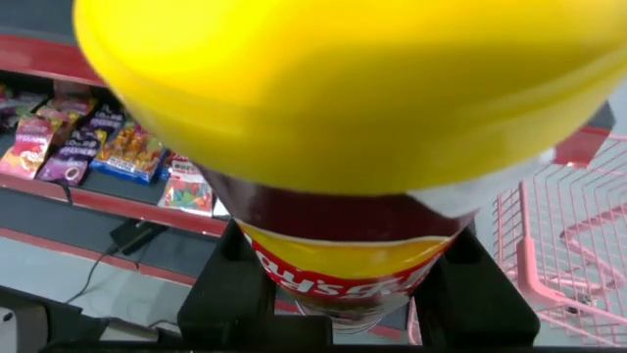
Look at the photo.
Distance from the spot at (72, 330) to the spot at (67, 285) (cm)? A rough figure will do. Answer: It comes to 102 cm.
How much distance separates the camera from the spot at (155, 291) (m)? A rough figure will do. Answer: It's roughly 1.09 m from the lens.
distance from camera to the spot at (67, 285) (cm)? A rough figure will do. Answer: I'd say 109 cm.
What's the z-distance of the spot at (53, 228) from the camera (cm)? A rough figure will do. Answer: Depth: 110 cm.
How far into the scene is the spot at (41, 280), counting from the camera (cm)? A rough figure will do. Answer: Looks like 109 cm.
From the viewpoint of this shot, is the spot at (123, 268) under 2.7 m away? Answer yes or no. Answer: Yes.
